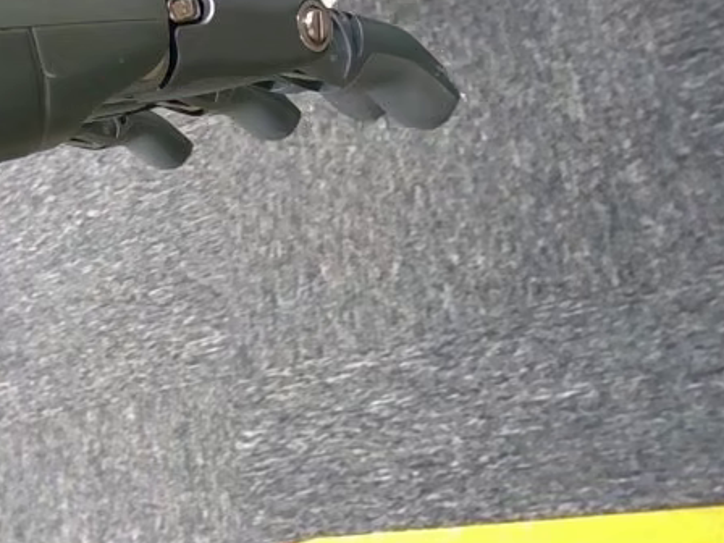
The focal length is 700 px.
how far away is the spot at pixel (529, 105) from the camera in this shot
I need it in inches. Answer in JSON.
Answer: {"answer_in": 27.8}
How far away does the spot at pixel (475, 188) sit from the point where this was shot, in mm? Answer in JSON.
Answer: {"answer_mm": 713}
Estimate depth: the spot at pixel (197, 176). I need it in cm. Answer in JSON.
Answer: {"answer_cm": 90.3}
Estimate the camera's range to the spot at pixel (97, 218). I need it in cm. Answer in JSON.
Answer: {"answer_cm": 99.1}
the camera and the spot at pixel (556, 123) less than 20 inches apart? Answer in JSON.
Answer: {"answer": false}
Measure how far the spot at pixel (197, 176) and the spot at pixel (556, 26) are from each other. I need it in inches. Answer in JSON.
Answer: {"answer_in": 17.9}
